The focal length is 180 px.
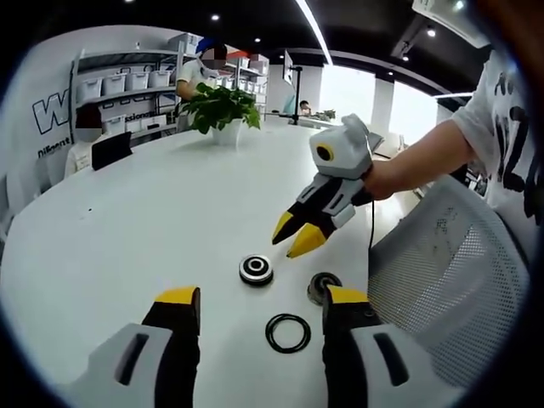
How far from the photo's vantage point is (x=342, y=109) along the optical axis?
437.1 cm

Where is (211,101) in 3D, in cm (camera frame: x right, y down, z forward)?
(-23.6, -42.7, 61.5)

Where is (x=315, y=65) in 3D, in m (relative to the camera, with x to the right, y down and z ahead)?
(1.420, -4.329, 4.098)

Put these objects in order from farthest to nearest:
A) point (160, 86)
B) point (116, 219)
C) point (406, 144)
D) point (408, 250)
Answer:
point (406, 144) > point (160, 86) > point (116, 219) > point (408, 250)

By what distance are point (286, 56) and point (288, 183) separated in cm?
184.7

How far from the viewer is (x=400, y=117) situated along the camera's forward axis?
364.4cm

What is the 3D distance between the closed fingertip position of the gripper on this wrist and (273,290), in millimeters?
100

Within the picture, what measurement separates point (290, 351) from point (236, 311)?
7.6 cm

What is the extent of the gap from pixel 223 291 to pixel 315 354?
132 millimetres

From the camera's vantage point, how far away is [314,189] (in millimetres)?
251

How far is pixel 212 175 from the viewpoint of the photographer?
484mm

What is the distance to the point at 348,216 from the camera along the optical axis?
20.4 cm

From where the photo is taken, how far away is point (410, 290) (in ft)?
0.535

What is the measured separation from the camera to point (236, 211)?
34.4cm

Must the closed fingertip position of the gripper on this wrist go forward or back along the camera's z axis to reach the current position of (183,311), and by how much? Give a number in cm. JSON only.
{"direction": "back", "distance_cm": 4.2}

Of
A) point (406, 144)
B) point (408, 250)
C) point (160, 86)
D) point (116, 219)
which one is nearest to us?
point (408, 250)

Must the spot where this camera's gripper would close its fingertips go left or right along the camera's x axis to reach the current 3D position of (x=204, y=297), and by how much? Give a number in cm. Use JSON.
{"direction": "left", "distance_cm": 8.2}

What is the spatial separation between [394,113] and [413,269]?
5.607 m

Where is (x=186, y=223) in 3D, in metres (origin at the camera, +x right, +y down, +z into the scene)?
(-0.149, 0.031, 0.299)

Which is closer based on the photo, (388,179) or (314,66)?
(388,179)

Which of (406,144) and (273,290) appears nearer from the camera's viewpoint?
(273,290)

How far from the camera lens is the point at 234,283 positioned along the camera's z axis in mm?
210

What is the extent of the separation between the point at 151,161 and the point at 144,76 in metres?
1.842

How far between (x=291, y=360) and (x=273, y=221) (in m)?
0.234

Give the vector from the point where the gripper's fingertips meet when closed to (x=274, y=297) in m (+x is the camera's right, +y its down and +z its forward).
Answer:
(0.002, 0.050, 0.082)

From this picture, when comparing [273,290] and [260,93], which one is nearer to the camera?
[273,290]

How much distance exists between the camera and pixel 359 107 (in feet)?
13.574
